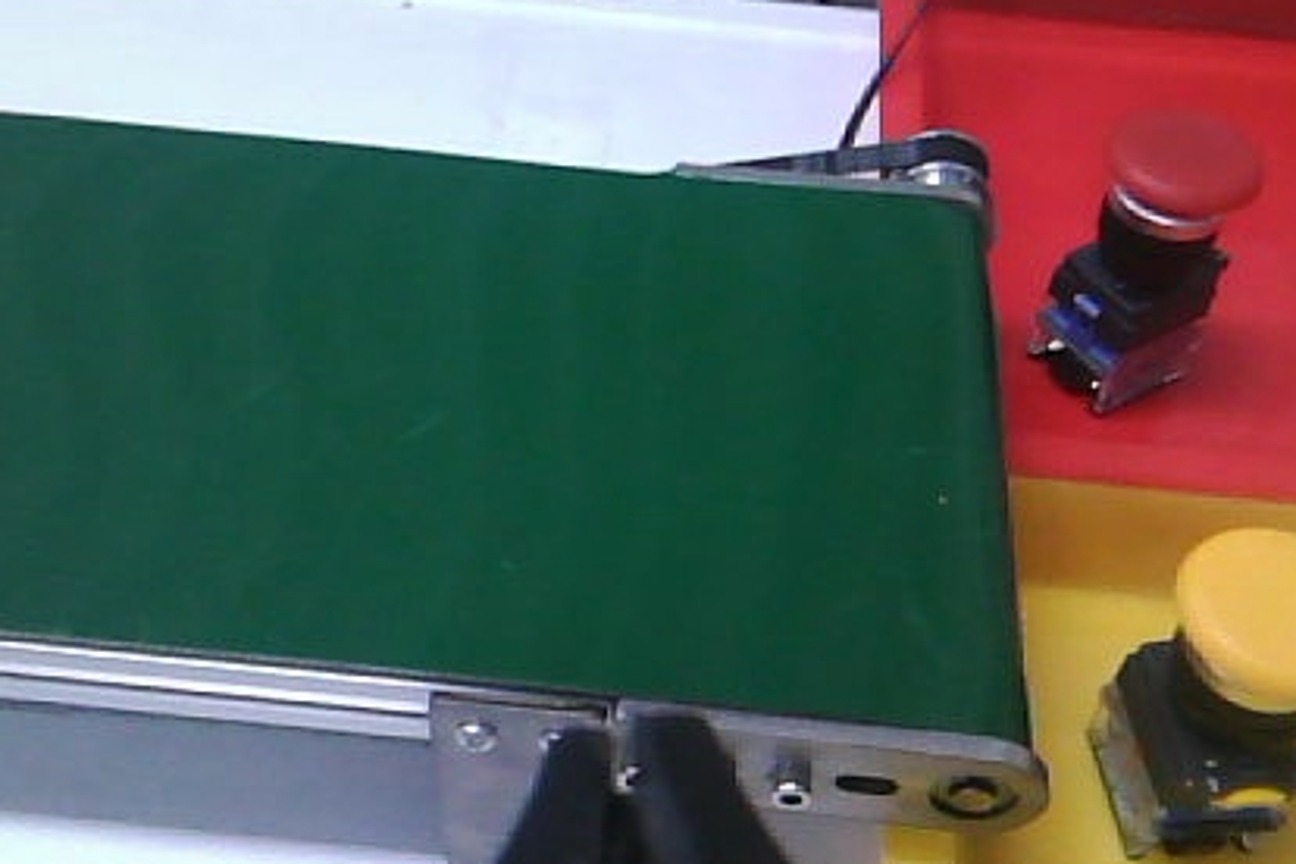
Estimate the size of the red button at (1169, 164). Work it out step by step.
True size: about 3.5 cm
Opposite edges: (1109, 164), (1260, 164)
Size in pixels = 1260 - 1109 = 151 px
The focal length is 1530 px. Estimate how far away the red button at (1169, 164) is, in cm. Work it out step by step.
Distance from the camera = focal length * true size / size in pixels = 1530 * 3.5 / 151 = 35.5 cm
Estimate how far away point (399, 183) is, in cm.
36.8
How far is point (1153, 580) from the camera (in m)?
0.377
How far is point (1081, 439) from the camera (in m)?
0.410
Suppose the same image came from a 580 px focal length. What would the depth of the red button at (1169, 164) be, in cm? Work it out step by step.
Distance from the camera = focal length * true size / size in pixels = 580 * 3.5 / 151 = 13.4 cm
